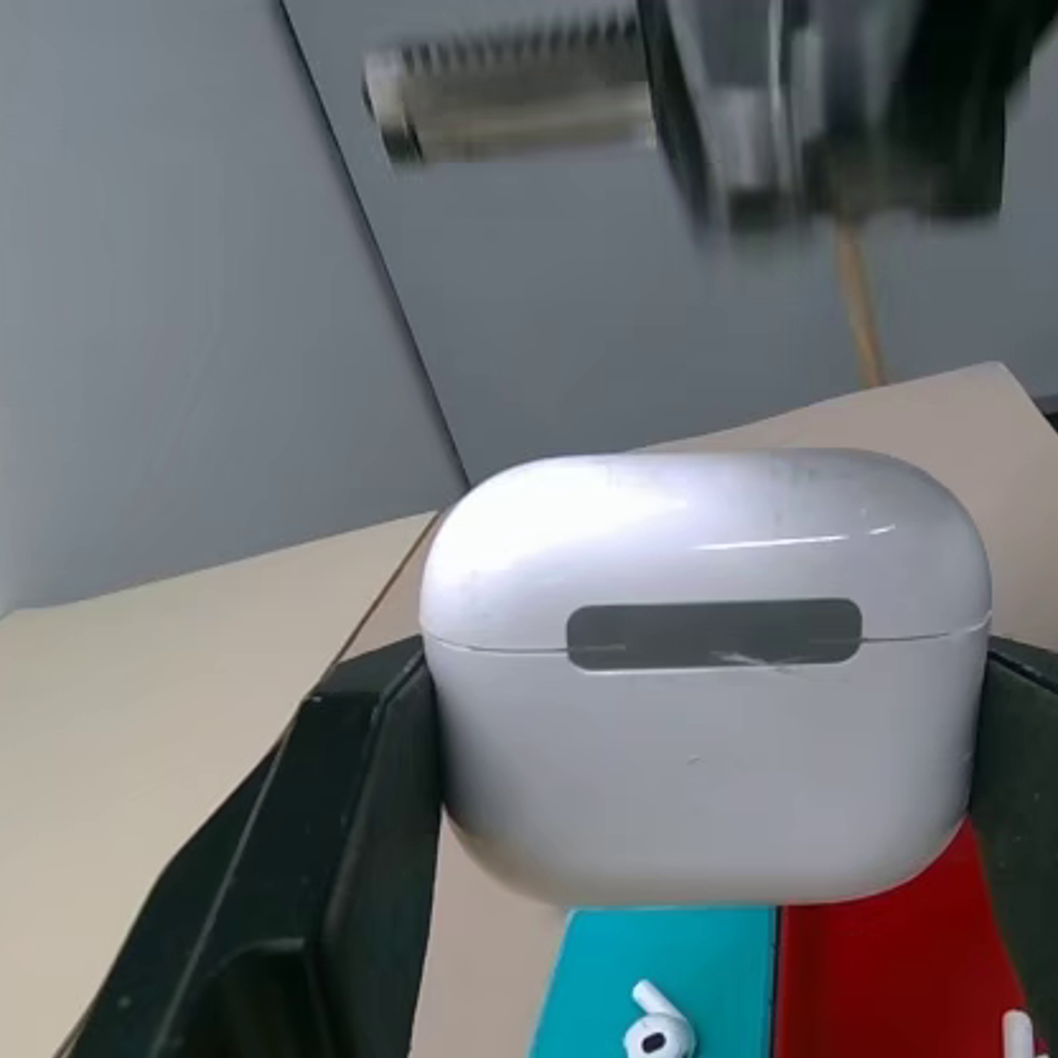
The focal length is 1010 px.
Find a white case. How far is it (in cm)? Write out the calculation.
Location: (710, 659)
Edges: (436, 680), (980, 674)
Apparent span = √((980 − 436)² + (680 − 674)²) = 544 px
Physical span ≈ 4.7 cm
Depth = focal length × physical span / apparent span = 1010 × 4.7 / 544 = 8.7 cm
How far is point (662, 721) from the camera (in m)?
0.088
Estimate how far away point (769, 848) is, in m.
0.090
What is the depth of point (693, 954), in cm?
26.7
